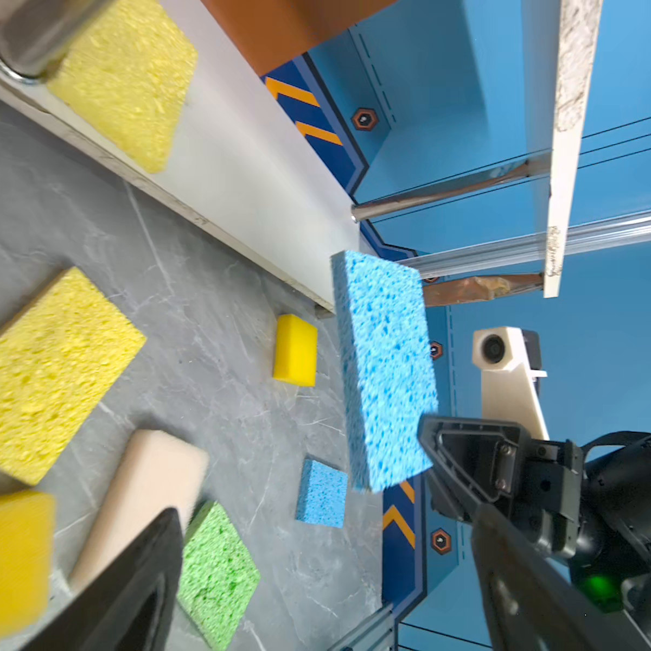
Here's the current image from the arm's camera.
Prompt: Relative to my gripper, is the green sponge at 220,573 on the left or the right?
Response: My answer: left.

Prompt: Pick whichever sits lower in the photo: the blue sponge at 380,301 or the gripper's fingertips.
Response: The gripper's fingertips are lower in the photo.

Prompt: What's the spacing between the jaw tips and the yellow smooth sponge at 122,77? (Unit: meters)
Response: Roughly 0.293m.

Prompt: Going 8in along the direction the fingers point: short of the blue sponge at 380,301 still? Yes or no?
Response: no

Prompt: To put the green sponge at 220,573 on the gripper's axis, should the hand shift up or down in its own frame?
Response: You'd move down.

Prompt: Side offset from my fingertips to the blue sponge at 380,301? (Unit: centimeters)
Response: I'd say 3.3cm to the right.

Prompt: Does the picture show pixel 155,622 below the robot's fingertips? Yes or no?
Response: Yes.

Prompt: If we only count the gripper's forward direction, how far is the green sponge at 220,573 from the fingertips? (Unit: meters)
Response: Still 0.158m.

